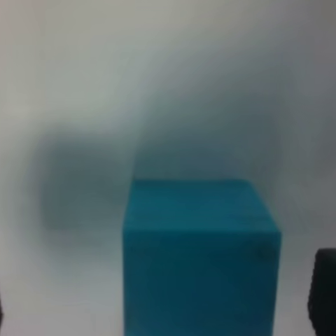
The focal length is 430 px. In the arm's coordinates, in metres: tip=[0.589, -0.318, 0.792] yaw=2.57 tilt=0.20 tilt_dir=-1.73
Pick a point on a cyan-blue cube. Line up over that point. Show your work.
Cyan-blue cube: pixel (201, 251)
Spot straight below the gripper: (145, 274)
Error right in the picture ~ 0.014 m
Error up in the picture ~ 0.011 m
Picture right, in the arm's axes = (cos(yaw), sin(yaw)) = (cos(2.57), sin(2.57)) = (-0.841, 0.541)
Picture up, in the arm's axes = (-sin(yaw), cos(yaw)) = (-0.541, -0.841)
Move = error right * picture right + error up * picture up = 0.014 * (-0.841, 0.541) + 0.011 * (-0.541, -0.841) = (-0.018, -0.002) m
Target = tip + move = (0.589, -0.318) + (-0.018, -0.002) = (0.571, -0.320) m
Distance to move = sqrt((-0.018)**2 + (-0.002)**2) = 0.018 m
Already lined up (within 0.02 m)? 0.018 < 0.02, so yes
